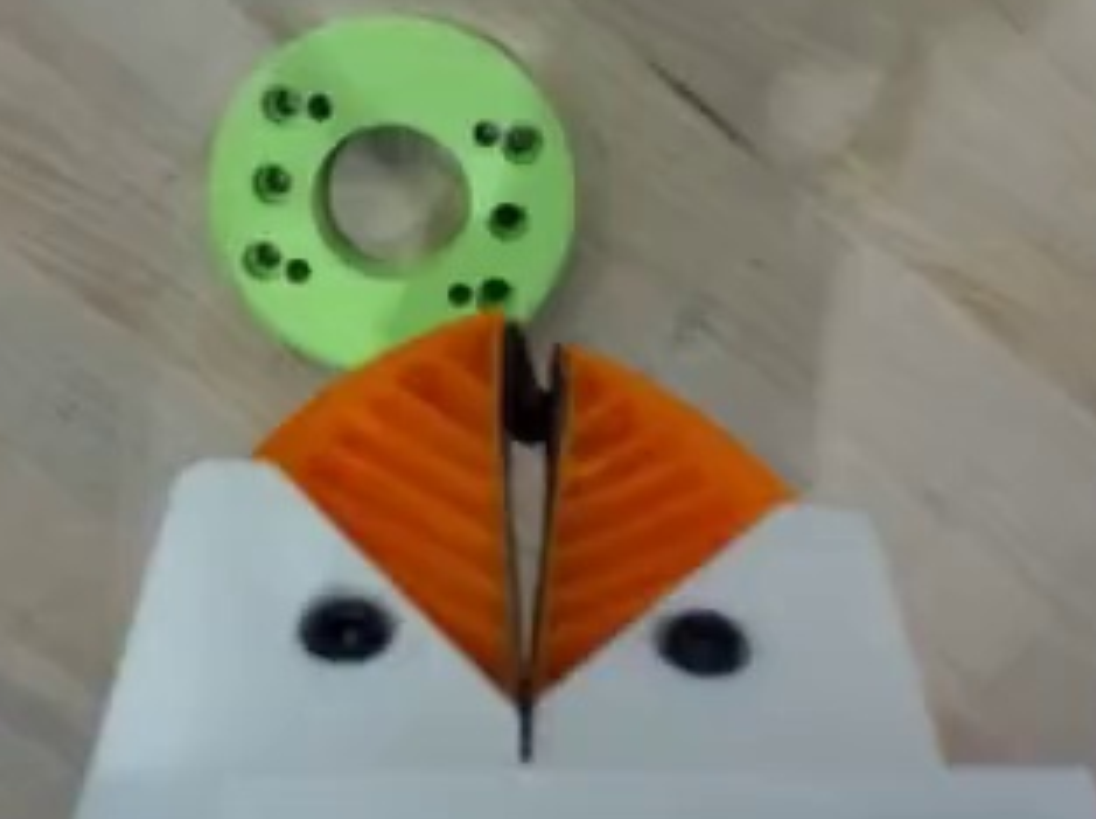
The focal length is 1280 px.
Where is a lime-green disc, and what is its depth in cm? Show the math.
Pixel: (386, 71)
Edge pixels: (211, 231), (561, 133)
Span in pixels = √((561 − 211)² + (231 − 133)²) = 363 px
Physical span ≈ 8.8 cm
Depth = focal length × physical span ÷ span in pixels = 1280 × 8.8 ÷ 363 = 31.0 cm
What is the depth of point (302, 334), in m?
0.317
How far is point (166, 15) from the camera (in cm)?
32.1
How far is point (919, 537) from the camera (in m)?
0.351
